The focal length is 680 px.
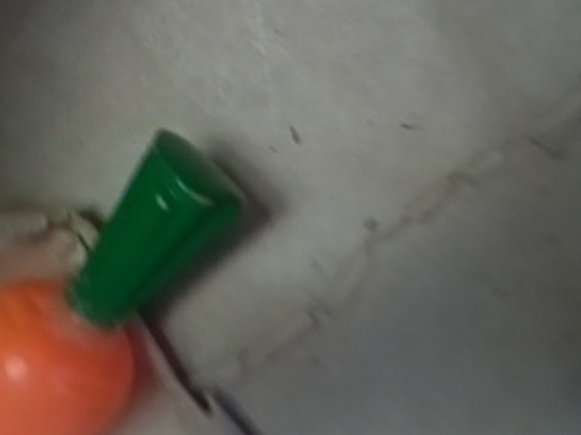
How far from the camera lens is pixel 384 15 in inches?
4.66

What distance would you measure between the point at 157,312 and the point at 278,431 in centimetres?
3.3

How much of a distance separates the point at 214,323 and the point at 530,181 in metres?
0.063

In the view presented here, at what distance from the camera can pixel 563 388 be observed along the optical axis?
0.121 metres

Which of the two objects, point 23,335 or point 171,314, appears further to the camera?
point 171,314

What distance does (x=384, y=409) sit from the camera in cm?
12.5

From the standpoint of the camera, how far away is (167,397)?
0.417 ft

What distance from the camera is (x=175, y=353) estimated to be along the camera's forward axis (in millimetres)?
128

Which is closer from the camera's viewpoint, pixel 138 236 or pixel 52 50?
pixel 138 236

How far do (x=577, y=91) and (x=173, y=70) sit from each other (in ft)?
0.228

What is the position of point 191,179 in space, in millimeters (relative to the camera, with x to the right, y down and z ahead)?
(-14, -6, 100)

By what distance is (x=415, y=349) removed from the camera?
12.4 cm

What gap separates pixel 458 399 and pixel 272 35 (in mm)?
74

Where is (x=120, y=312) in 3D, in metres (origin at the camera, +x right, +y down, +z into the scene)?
(-0.028, 0.015, 0.109)

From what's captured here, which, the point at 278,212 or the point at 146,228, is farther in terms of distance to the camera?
the point at 278,212

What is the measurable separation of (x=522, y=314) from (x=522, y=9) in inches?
2.06

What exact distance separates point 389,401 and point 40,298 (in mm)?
65

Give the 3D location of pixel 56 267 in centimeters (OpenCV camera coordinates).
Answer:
(-4.0, 0.8, 11.7)

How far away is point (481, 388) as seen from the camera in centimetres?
12.3

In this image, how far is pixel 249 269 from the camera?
0.412 feet

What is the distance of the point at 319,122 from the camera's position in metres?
0.122
